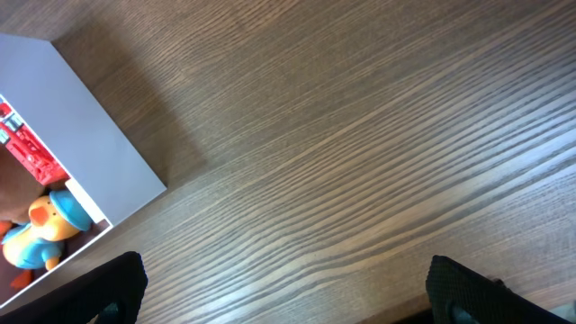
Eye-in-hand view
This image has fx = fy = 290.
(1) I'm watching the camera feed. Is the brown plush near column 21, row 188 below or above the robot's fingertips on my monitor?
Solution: above
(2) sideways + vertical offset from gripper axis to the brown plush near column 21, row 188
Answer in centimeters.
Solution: 26.5 centimeters to the left / 7.4 centimeters down
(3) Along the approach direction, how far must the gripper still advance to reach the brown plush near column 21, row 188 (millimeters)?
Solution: 178 millimeters
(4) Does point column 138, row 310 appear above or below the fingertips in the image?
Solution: below
